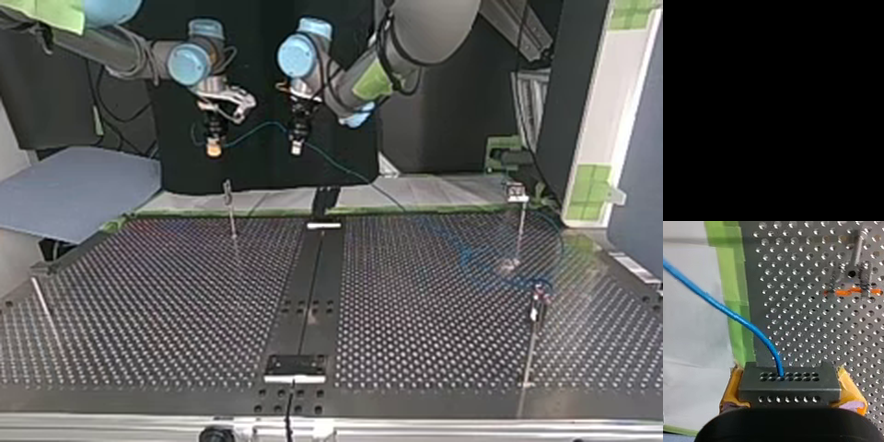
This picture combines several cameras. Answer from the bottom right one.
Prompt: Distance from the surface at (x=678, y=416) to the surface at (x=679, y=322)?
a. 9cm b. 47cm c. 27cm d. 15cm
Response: c

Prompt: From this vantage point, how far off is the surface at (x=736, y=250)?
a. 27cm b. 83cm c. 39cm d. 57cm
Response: c

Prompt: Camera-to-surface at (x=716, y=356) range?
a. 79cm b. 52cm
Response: b

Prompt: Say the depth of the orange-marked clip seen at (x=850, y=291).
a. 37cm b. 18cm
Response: a

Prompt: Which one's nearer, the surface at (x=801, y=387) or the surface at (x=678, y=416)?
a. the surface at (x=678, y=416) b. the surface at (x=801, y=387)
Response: b

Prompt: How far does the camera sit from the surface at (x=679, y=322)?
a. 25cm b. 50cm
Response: b

